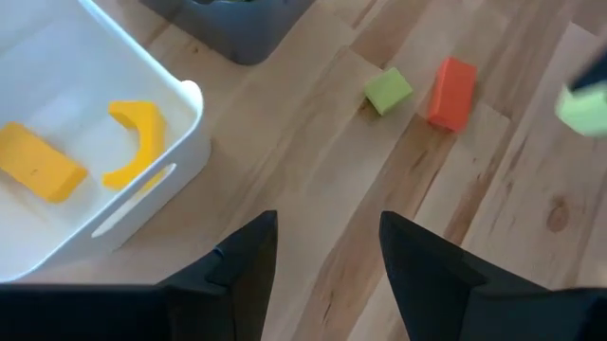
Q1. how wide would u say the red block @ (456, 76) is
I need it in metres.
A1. 0.033 meters

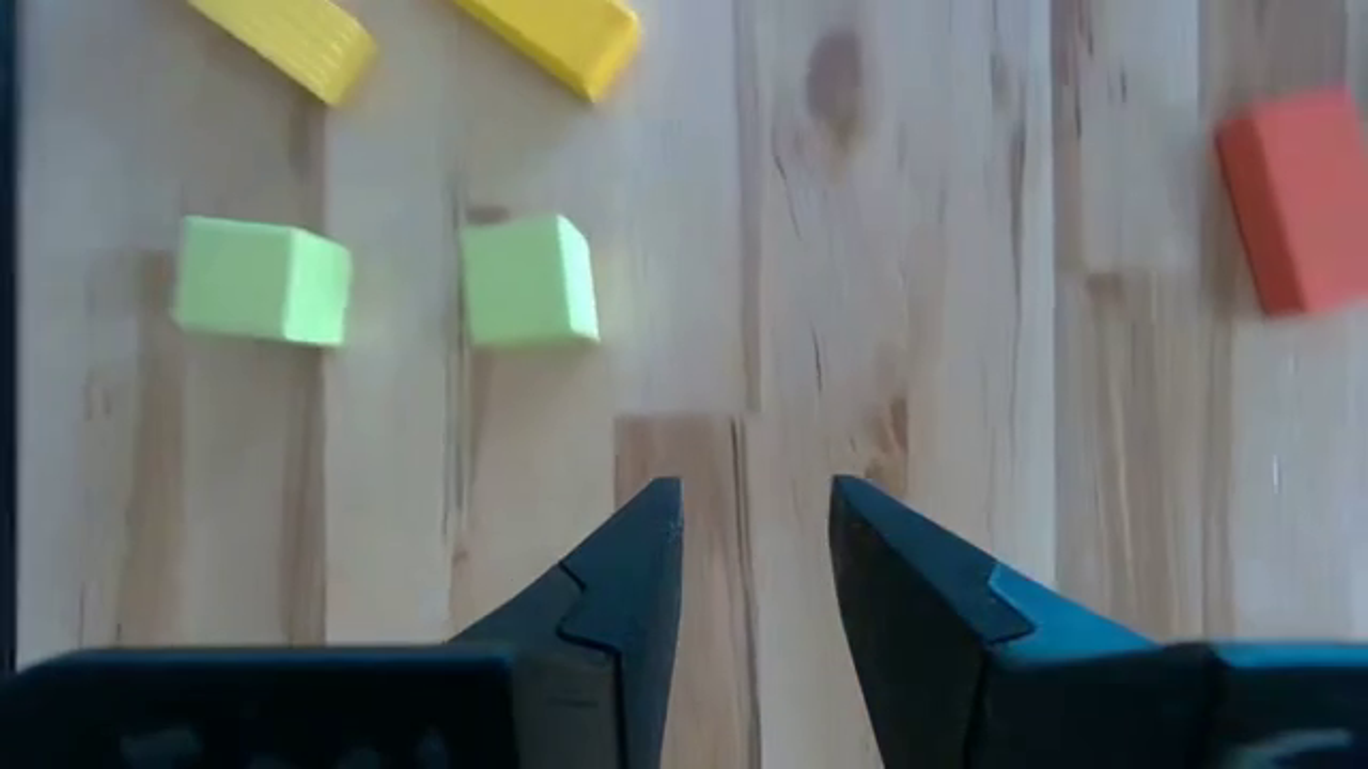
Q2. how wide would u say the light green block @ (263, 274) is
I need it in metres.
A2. 0.029 meters

